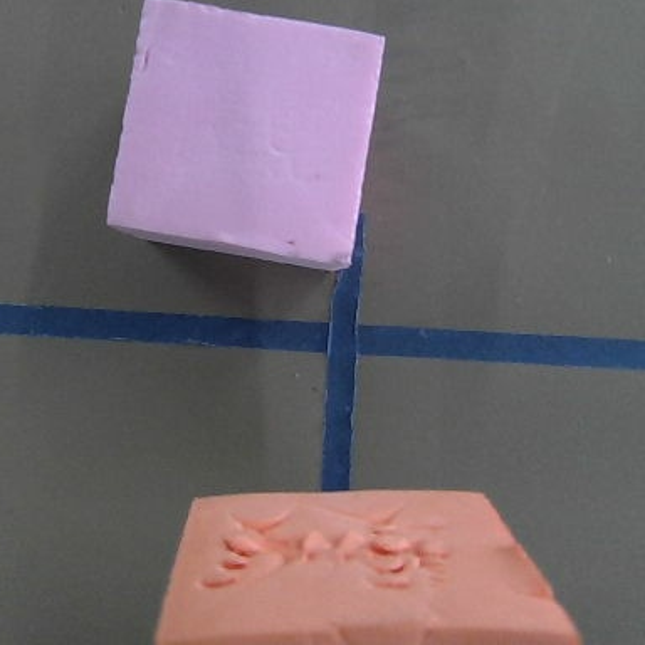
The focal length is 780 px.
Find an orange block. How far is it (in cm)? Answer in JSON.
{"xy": [346, 568], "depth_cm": 12.7}
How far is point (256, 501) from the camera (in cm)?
14.8
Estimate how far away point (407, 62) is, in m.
0.264
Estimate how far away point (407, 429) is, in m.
0.257
